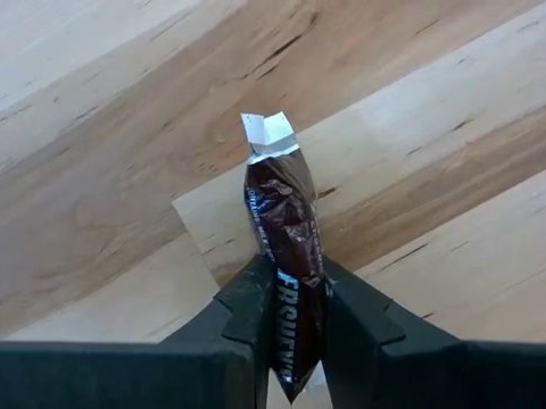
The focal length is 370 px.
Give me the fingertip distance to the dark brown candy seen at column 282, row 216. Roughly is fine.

Estimated at 3 centimeters.

